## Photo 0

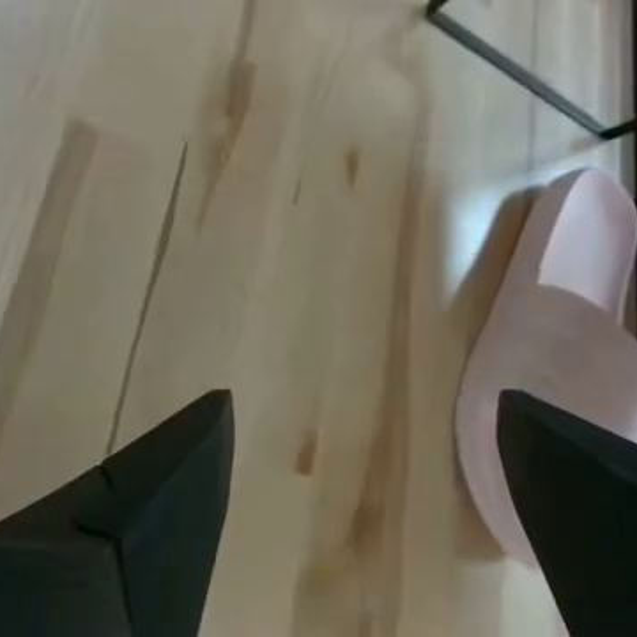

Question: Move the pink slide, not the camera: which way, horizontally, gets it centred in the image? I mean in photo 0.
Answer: Left

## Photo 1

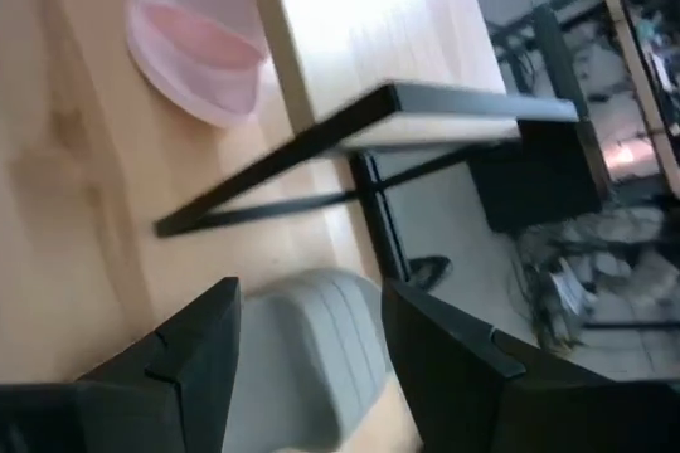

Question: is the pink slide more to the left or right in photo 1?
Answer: Left

